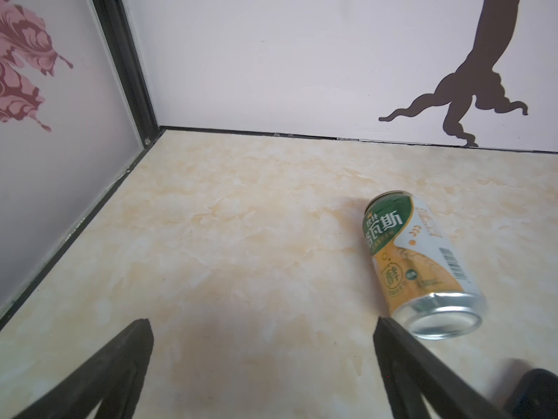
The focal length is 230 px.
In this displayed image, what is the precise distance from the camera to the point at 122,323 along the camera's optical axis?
198 millimetres

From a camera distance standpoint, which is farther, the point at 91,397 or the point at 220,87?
the point at 220,87

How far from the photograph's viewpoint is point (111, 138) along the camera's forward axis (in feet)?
1.247

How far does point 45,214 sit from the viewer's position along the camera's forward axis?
280 mm

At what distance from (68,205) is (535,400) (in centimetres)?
51.0

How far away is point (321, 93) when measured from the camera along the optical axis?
1.412ft

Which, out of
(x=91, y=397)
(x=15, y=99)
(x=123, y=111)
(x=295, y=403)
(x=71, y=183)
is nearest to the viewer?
(x=91, y=397)

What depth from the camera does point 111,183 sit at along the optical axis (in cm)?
38.7

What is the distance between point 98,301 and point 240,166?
24.1 centimetres

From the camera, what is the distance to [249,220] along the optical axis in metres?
0.290

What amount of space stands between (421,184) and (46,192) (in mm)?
517

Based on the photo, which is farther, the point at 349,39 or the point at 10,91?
the point at 349,39

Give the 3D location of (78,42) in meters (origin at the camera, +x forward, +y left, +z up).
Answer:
(0.304, 0.287, 0.222)

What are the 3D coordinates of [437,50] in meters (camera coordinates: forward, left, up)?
(0.389, -0.255, 0.242)

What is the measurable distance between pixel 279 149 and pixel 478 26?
0.346 meters

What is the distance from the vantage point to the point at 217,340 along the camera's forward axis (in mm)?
197

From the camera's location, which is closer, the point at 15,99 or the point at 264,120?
the point at 15,99

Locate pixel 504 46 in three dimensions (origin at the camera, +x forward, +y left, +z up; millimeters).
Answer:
(387, -355, 241)

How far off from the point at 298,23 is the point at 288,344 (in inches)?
16.37

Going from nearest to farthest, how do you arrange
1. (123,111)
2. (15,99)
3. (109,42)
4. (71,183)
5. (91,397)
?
(91,397) → (15,99) → (71,183) → (109,42) → (123,111)

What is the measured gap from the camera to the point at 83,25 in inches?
12.08

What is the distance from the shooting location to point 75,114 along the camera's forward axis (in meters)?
0.310

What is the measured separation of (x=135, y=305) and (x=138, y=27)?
41.5cm
